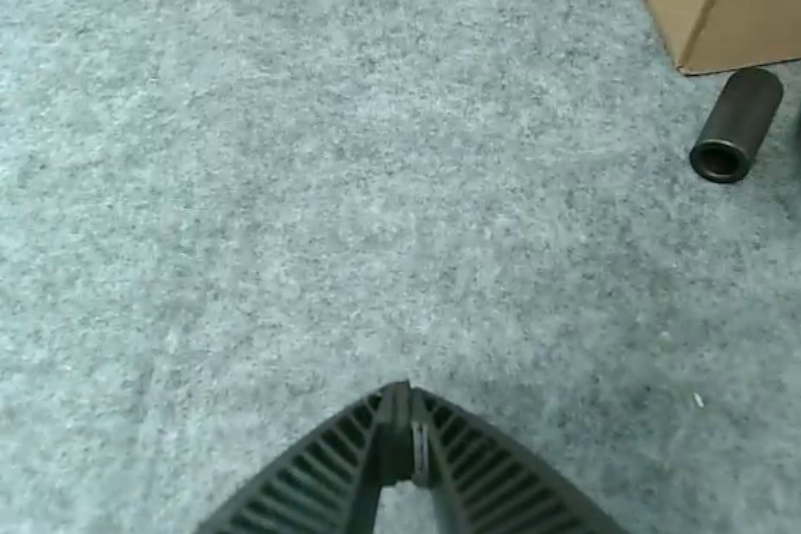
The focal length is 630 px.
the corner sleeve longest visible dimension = 0.039 meters
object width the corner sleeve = 0.017 meters
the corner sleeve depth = 0.193 meters
